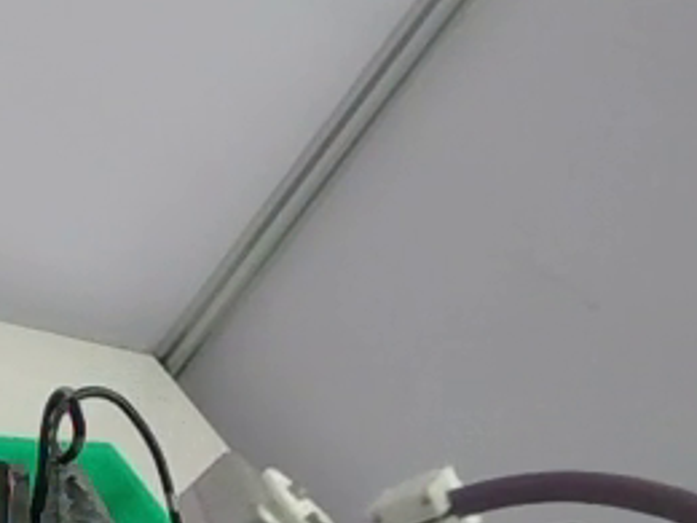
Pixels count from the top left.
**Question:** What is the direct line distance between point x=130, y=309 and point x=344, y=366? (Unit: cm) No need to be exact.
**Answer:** Just about 20 centimetres.

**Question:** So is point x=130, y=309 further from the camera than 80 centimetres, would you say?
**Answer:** yes

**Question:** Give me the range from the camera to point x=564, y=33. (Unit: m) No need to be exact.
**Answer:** It's about 1.01 metres away.

